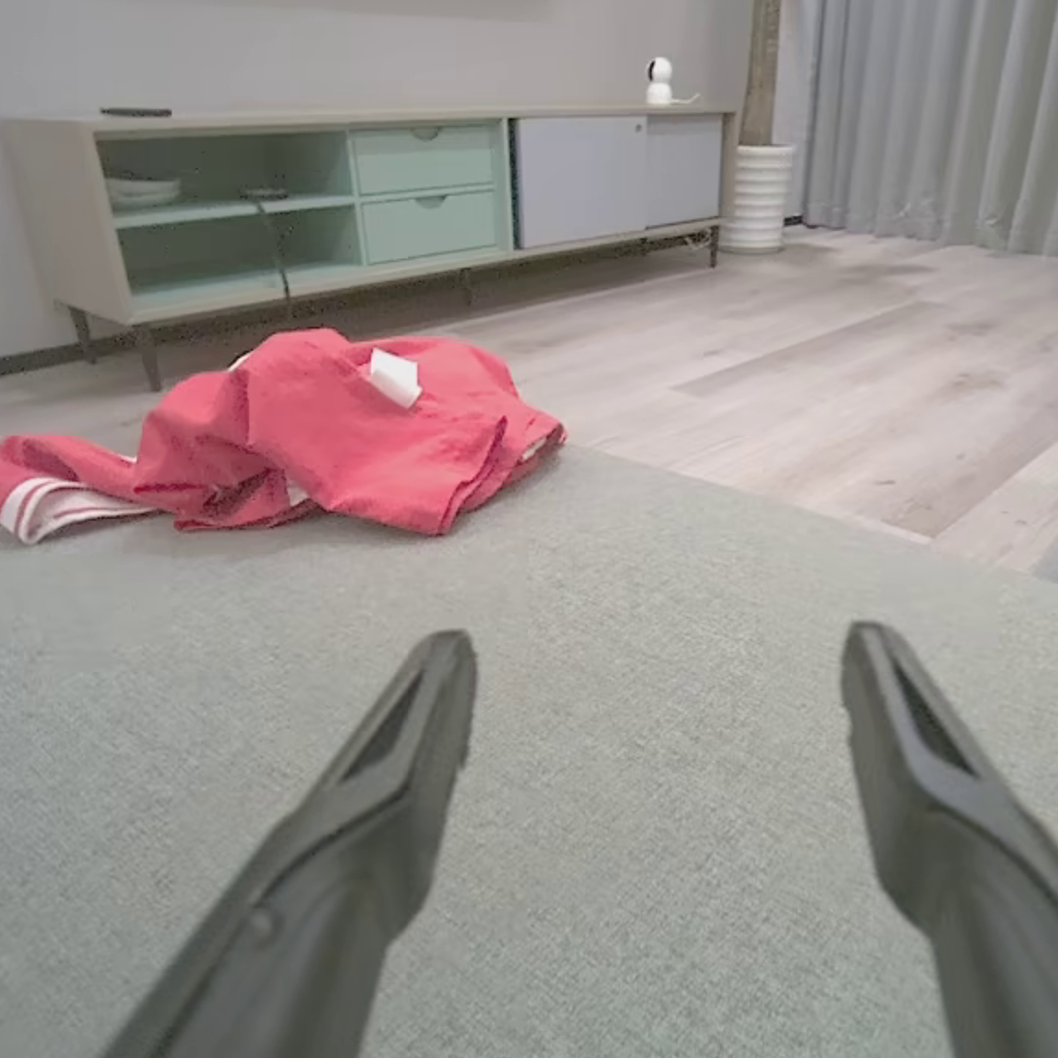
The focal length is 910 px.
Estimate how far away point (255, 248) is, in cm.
202.8
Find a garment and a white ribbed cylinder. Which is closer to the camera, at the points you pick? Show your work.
Garment: at (279, 442), depth ≈ 41.8 cm
White ribbed cylinder: at (763, 161), depth ≈ 317.9 cm
Compare the depths: 41.8 < 317.9
Closer: garment
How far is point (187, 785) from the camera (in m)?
0.286
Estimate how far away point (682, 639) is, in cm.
34.7
